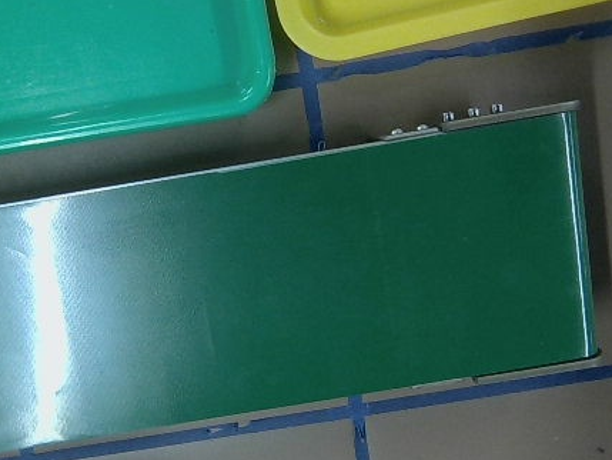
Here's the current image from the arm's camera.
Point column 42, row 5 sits 43.2 cm from the camera.
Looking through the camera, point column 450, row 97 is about 44.4 cm away.
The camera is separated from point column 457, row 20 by 40.8 cm.
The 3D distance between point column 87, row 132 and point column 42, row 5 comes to 8.9 cm.
